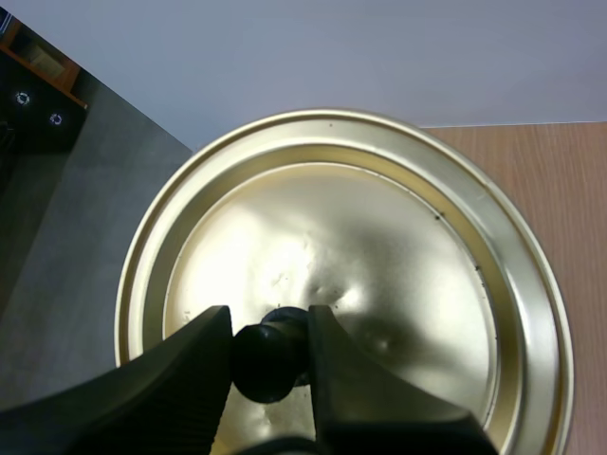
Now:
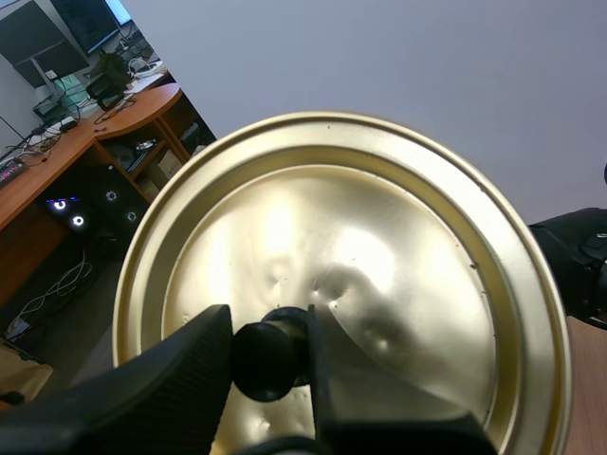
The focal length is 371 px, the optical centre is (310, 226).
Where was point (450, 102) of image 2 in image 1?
out of view
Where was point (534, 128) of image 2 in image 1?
out of view
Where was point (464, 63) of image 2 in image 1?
out of view
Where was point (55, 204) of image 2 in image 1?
out of view
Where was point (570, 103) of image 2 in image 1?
out of view
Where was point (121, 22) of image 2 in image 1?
out of view
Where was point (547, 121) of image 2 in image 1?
out of view
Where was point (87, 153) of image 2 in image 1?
out of view
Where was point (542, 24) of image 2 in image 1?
out of view
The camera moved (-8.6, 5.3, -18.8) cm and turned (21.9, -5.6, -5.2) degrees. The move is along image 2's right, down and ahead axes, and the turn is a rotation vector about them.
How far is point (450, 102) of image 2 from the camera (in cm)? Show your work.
In image 1: out of view, so can't triangulate
Depth by eye ≈ 42.7 cm
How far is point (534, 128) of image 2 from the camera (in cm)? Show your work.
In image 1: out of view, so can't triangulate
Depth by eye ≈ 42.1 cm
